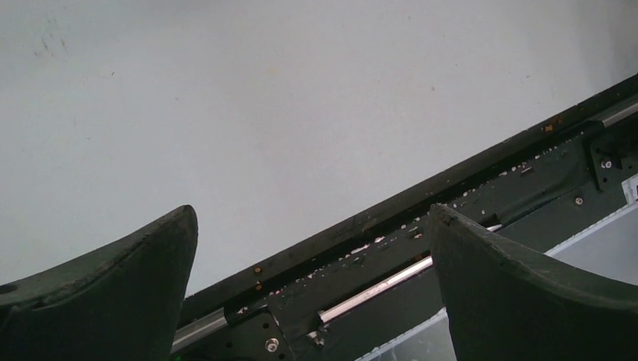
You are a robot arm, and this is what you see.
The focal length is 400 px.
Input: How much farther from the camera is the spot at (x=600, y=138) than the spot at (x=249, y=267) in meters? Return JSON.
Output: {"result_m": 0.061}
Input: Tell me if the spot at (x=401, y=208) is beyond 0.3 m from the camera. Return JSON.
Output: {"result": true}
Input: What's the as-the-crow-flies distance from the spot at (x=51, y=325) to the spot at (x=211, y=177) in meters? Return JSON.
Output: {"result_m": 0.311}
Input: Let me know the depth of the spot at (x=134, y=136). (in meters) Return JSON.
Output: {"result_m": 0.349}
Input: From the camera's point of view, which is nearer: the spot at (x=51, y=325) or the spot at (x=18, y=53)? Return JSON.
Output: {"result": "spot at (x=51, y=325)"}
Input: Give me the range from the camera to the spot at (x=211, y=177). (in meters) Return JSON.
Output: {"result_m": 0.373}
Input: Please compute the straight-line distance between the spot at (x=134, y=136) and the spot at (x=249, y=267). (in meters) Return JSON.
Output: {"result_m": 0.167}
